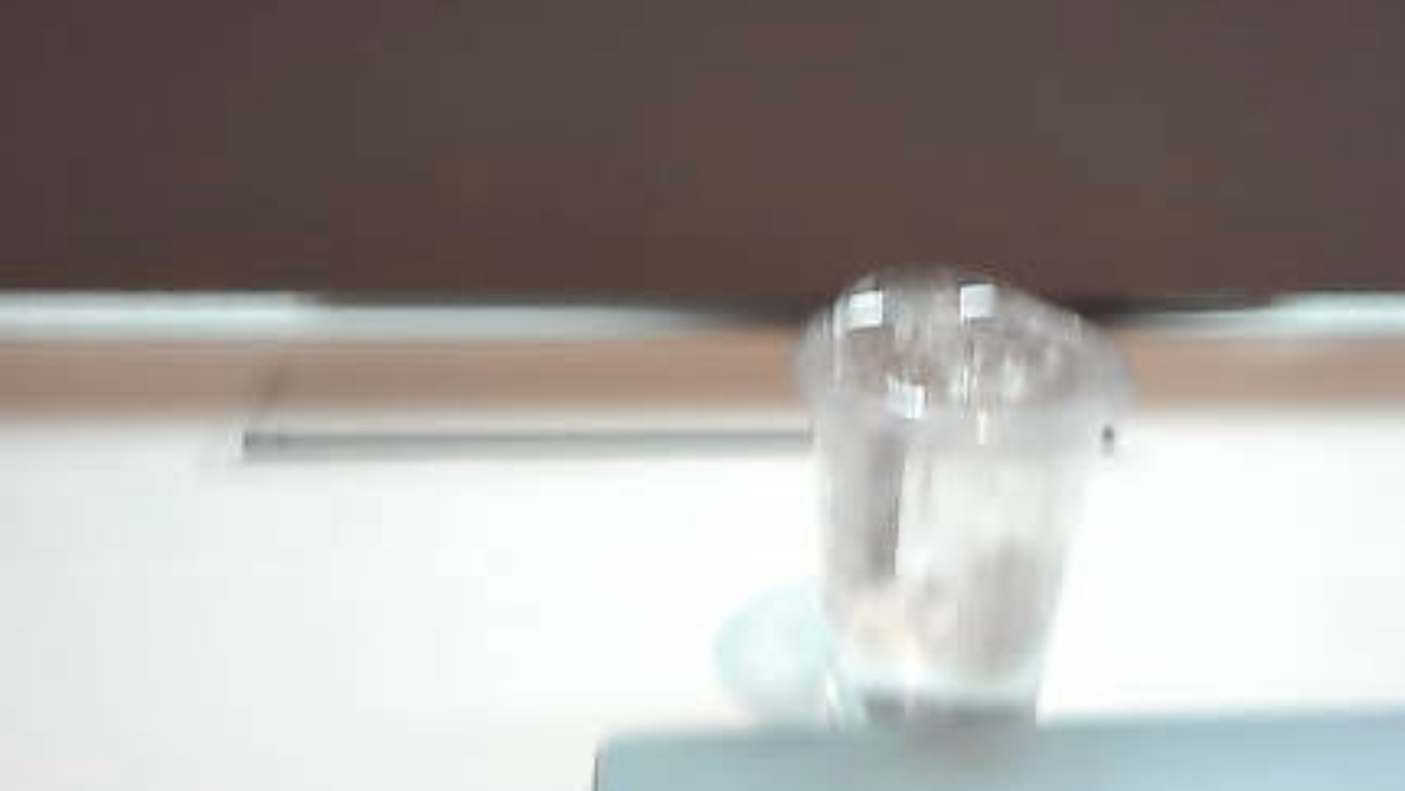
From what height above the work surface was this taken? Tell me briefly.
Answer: The camera is 10.8 inches above the work surface.
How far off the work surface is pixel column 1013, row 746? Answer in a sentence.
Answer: Measured up from the work surface, pixel column 1013, row 746 is at 0.8 inches.
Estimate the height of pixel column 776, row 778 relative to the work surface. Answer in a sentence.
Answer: Measured up from the work surface, pixel column 776, row 778 is at 0.7 inches.
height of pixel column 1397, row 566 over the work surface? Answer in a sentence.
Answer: Relative to the work surface, the height of pixel column 1397, row 566 is 0.0 inches.
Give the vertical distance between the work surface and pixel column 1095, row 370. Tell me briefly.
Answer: Pixel column 1095, row 370 is 4.7 inches above the work surface.
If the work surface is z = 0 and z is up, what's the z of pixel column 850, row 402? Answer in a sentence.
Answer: Measured up from the work surface, pixel column 850, row 402 is at 4.6 inches.
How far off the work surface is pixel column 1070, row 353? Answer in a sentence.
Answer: Measured up from the work surface, pixel column 1070, row 353 is at 4.8 inches.
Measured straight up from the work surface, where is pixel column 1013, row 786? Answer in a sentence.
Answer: Relative to the work surface, the height of pixel column 1013, row 786 is 0.8 inches.
